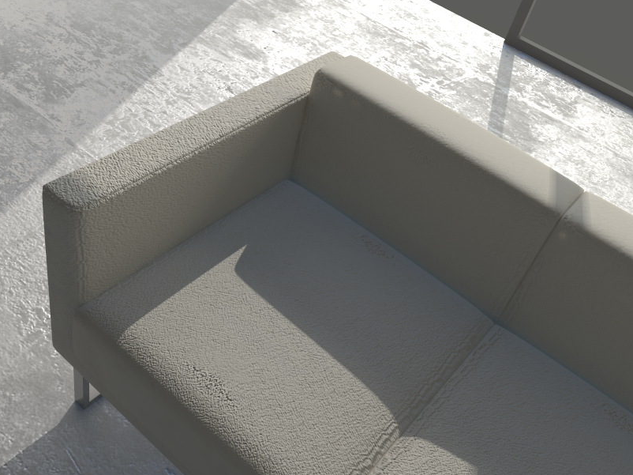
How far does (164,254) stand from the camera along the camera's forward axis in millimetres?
1379

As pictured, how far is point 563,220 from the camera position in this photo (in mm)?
1256

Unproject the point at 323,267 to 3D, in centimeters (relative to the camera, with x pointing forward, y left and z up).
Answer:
(142, -1, -6)

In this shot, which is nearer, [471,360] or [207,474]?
[207,474]

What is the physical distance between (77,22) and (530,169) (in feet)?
6.38

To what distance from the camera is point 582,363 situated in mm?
1355

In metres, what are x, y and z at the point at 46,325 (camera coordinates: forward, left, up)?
(1.63, 0.63, -0.21)

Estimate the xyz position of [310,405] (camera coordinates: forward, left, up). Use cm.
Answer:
(118, 1, -28)

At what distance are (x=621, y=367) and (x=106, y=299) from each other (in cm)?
95

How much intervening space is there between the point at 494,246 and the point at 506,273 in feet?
0.20

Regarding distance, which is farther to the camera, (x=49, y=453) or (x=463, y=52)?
(x=463, y=52)

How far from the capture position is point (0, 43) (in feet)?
7.87

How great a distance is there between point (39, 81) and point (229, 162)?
4.07 ft

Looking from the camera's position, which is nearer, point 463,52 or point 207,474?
point 207,474

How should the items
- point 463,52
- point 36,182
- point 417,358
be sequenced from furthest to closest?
point 463,52 > point 36,182 > point 417,358

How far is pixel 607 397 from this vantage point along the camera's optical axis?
135 centimetres

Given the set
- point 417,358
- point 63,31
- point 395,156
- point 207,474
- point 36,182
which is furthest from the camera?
point 63,31

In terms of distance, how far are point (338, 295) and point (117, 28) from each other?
174 centimetres

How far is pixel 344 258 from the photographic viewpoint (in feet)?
4.75

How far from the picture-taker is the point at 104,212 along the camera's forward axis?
1.15m

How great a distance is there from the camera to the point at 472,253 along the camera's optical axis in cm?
139

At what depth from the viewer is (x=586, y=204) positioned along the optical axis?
1296 mm

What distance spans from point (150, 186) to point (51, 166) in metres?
0.95
